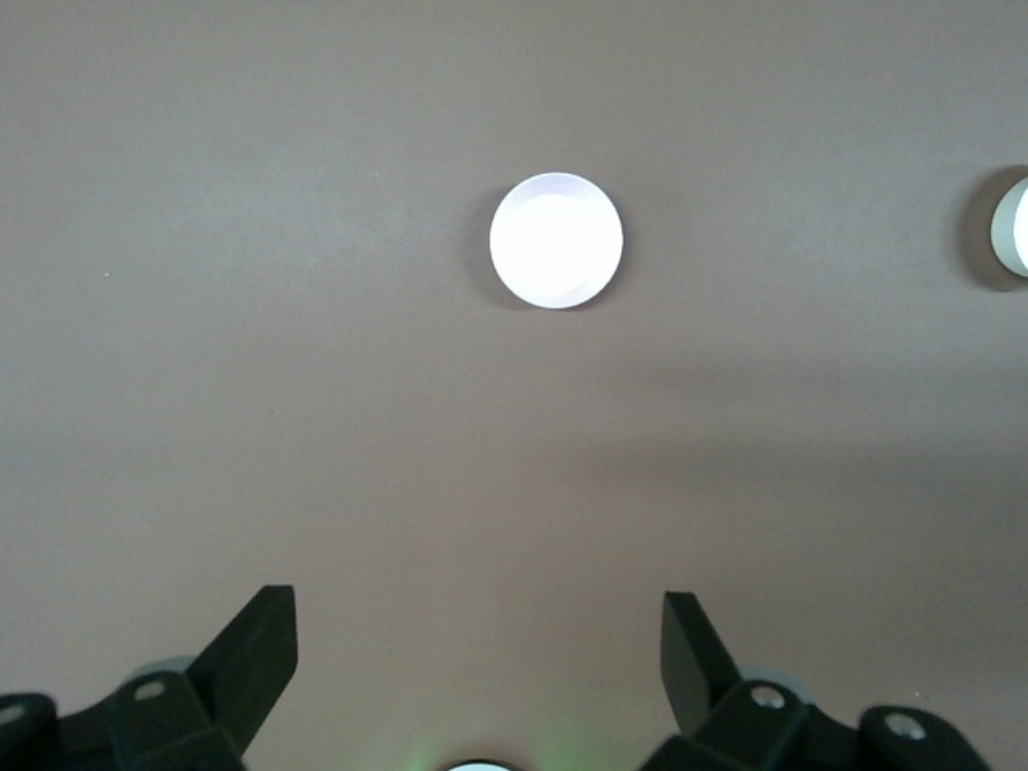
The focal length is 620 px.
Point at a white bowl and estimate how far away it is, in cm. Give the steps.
Position in the image: (554, 236)
Edge pixels: (556, 172), (556, 307)
Apparent span = 307 - 172 = 135 px
Physical span ≈ 12.4 cm
Distance = focal length × physical span / apparent span = 620 × 12.4 / 135 = 56.9 cm
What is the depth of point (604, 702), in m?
0.689
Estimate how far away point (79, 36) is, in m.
0.579
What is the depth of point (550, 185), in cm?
57.8
